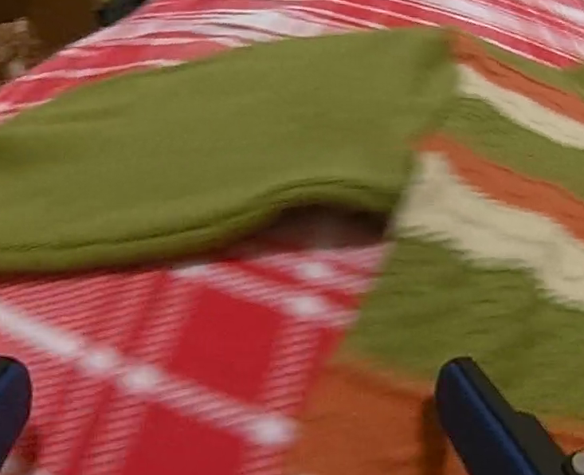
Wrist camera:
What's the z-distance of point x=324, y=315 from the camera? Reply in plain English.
From the lens, point x=324, y=315 is about 5.8 in away.

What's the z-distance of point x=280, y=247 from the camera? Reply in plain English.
From the lens, point x=280, y=247 is about 6.4 in away.

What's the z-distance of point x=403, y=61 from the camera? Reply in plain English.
From the lens, point x=403, y=61 is about 10.1 in away.

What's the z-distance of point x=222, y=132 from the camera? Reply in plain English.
From the lens, point x=222, y=132 is about 7.5 in away.

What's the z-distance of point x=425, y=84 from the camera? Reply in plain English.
From the lens, point x=425, y=84 is about 9.6 in away.

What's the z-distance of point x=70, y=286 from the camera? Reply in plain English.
From the lens, point x=70, y=286 is about 5.6 in away.

